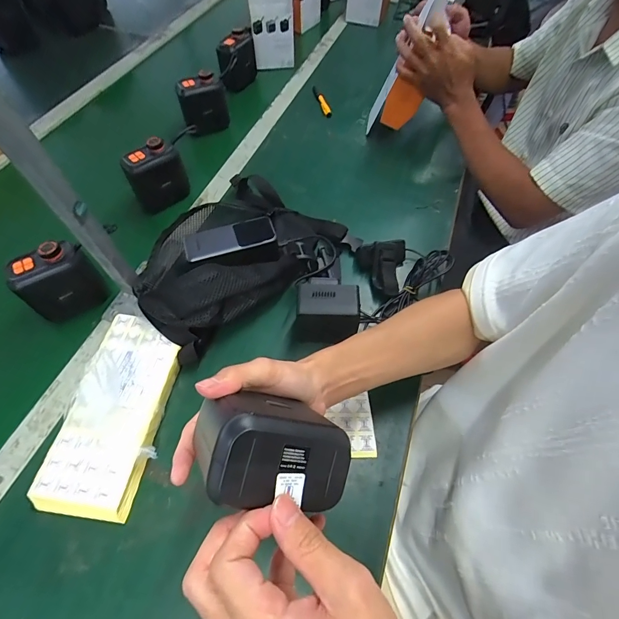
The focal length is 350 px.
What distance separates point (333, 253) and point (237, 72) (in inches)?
23.59

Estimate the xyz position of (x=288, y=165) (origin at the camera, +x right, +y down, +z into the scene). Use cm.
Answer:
(-3.9, -26.7, 65.0)

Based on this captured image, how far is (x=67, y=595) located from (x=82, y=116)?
3.511 feet

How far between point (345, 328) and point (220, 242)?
0.22 metres

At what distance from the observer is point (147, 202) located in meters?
0.61

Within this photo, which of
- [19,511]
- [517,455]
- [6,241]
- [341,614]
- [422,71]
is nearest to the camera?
[341,614]

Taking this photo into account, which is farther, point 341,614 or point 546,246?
point 546,246

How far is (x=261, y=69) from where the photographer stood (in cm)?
85.2

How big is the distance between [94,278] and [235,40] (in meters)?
0.63

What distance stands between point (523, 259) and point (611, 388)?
145 mm

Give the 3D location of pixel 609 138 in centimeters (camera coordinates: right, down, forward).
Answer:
(41.5, -23.6, 48.6)

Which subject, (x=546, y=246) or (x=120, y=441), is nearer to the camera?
(x=546, y=246)

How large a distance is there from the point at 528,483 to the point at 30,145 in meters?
0.52

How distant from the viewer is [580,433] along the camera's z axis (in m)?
0.24

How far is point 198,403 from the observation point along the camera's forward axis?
0.43m

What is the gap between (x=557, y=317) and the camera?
0.27m

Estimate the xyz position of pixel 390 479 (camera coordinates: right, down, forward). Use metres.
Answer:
(0.087, 0.184, 0.381)

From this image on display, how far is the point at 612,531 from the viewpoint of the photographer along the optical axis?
226 millimetres

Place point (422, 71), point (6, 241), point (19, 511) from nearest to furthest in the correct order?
1. point (19, 511)
2. point (422, 71)
3. point (6, 241)

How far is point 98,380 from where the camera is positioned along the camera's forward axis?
363 mm

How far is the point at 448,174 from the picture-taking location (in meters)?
0.66

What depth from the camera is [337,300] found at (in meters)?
0.42

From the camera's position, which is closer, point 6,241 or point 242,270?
point 242,270
